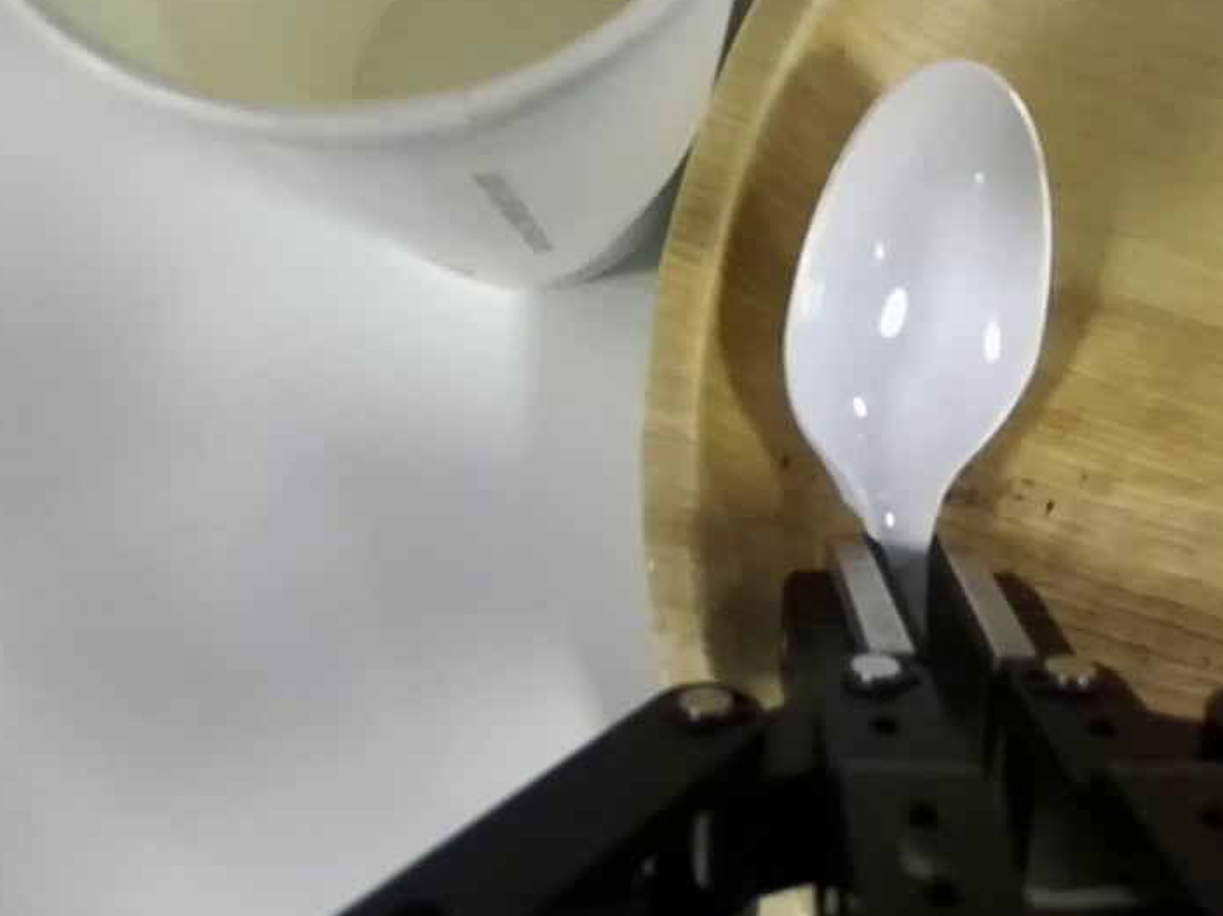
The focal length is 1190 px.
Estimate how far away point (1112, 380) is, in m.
0.169
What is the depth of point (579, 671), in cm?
17.2
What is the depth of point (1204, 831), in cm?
9.4
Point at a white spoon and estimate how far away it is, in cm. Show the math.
Pixel: (922, 277)
Edges: (838, 489), (1010, 87)
Apparent size = sqrt((1010 - 838)**2 + (489 - 87)**2) = 437 px
Actual size ~ 5.8 cm
Depth = focal length * actual size / apparent size = 1190 * 5.8 / 437 = 15.8 cm
